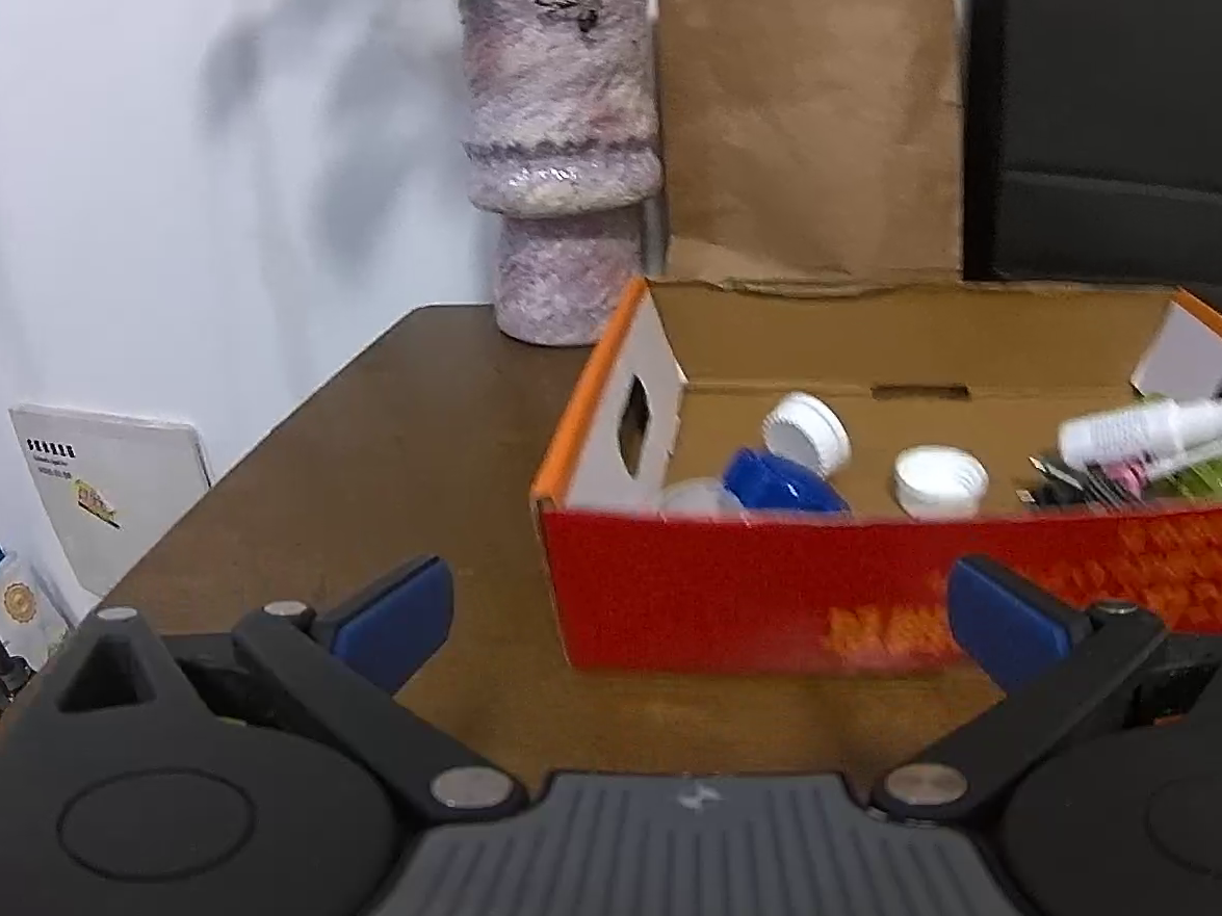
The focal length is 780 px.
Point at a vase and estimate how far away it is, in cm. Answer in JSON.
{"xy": [559, 62], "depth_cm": 43.6}
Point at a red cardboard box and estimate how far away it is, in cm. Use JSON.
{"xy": [975, 367], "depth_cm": 43.6}
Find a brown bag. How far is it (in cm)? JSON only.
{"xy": [807, 72], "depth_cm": 48.2}
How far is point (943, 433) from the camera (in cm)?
40.4
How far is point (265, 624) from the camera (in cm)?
8.5
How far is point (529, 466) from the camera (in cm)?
38.2
